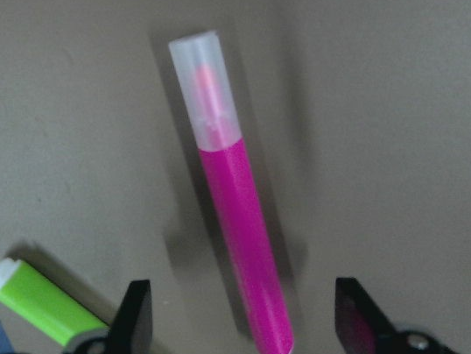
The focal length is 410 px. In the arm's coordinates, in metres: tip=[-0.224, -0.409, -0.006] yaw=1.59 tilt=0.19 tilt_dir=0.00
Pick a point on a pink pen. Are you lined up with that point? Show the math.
Pink pen: at (241, 230)
Where the gripper would land: (241, 296)
Error right in the picture ≈ -0.001 m
Error up in the picture ≈ 0.033 m
Picture right, in the arm's axes = (cos(yaw), sin(yaw)) = (cos(1.59), sin(1.59)) = (-0.019, 1.000)
Picture up, in the arm's axes = (-sin(yaw), cos(yaw)) = (-1.000, -0.019)
Move = error right · picture right + error up · picture up = -0.001 · (-0.019, 1.000) + 0.033 · (-1.000, -0.019) = (-0.033, -0.002) m
Target = tip + move = (-0.224, -0.409) + (-0.033, -0.002) = (-0.257, -0.411) m
Distance to move = √((-0.033)² + (-0.002)²) = 0.033 m
Lined up (within 0.02 m)? 0.033 ≥ 0.02, so no
